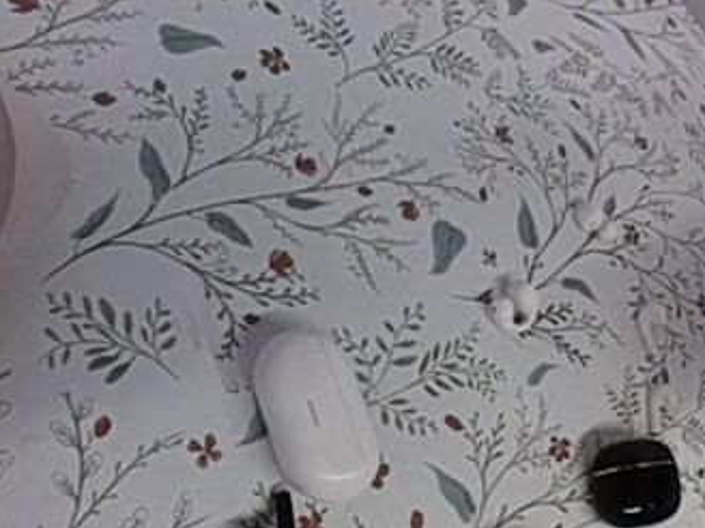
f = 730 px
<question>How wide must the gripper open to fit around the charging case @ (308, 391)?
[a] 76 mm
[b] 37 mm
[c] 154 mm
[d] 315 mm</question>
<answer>[b]</answer>
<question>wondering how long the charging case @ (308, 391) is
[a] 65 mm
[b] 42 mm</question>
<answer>[a]</answer>
